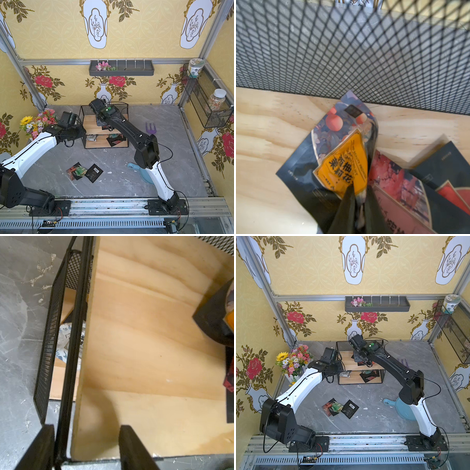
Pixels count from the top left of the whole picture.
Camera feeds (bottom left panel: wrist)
Q1. How far is the spot at pixel x=4, y=401 from me, looking through this camera in centimeters?
A1. It's about 21.2 centimeters away.

Q2. How much distance separates the camera from the spot at pixel x=135, y=295 in centimeters?
A2. Looks like 11.9 centimeters.

Q3. The spot at pixel x=85, y=403 vs the spot at pixel x=54, y=409, which is nearer the lens?
A3. Going with the spot at pixel x=85, y=403.

Q4. Which one is closer to the lens, the spot at pixel x=159, y=394 or the spot at pixel x=1, y=391, in this image?
A4. That's the spot at pixel x=159, y=394.

Q5. Please tell me the depth of the spot at pixel x=136, y=351 as seen from the camera. Use centimeters.
A5. Roughly 11.6 centimeters.

Q6. Please compute the straight-line distance between the spot at pixel x=4, y=401 and the spot at pixel x=85, y=403. Use centimeters.
A6. Around 17.8 centimeters.

